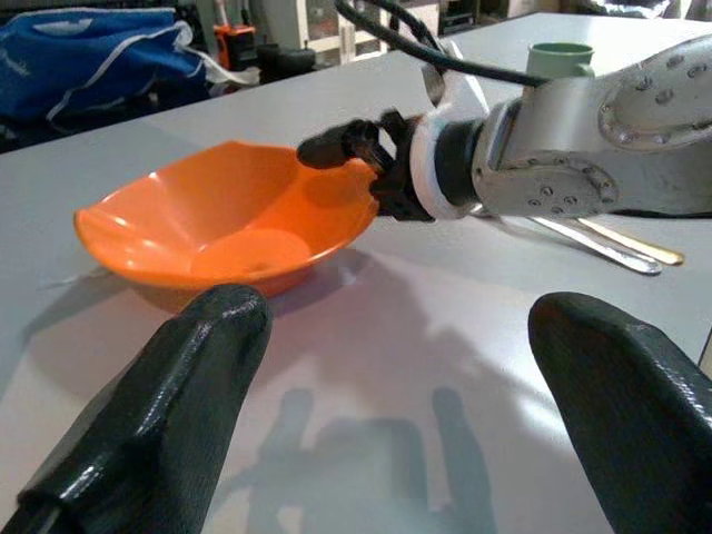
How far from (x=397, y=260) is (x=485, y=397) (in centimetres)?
12.5

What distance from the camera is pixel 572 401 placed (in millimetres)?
86

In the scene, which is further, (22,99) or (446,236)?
(22,99)

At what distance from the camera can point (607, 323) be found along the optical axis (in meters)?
0.078

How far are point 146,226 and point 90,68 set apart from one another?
0.475 meters

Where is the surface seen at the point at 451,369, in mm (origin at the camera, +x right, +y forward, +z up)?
(48, 243, -55)

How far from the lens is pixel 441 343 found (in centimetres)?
25.9

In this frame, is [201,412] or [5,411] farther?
[5,411]

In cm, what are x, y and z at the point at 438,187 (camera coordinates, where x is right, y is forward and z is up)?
(4.2, 24.5, 4.3)

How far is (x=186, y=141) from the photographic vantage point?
0.542 meters

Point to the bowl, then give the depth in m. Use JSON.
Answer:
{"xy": [223, 223], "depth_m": 0.353}

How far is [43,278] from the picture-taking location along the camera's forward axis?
0.321 m

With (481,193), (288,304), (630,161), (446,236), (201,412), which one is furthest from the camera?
(446,236)

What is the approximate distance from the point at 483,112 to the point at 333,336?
0.510ft

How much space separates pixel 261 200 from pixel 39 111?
0.504 m

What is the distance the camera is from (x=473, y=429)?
0.698 feet

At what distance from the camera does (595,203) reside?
0.196 m

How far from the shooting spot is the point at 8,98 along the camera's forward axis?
0.628m
